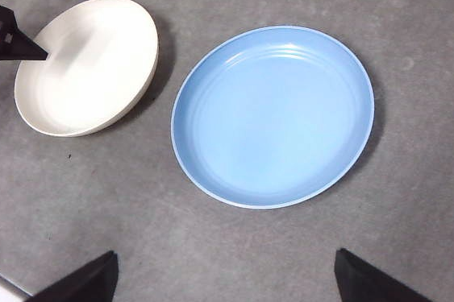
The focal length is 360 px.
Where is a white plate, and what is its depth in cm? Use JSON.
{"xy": [83, 62], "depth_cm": 47.7}
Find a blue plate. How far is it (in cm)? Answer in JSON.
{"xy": [272, 114], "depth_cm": 37.8}
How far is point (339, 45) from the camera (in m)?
0.361
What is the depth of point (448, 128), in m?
0.330
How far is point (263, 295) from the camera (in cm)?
32.3
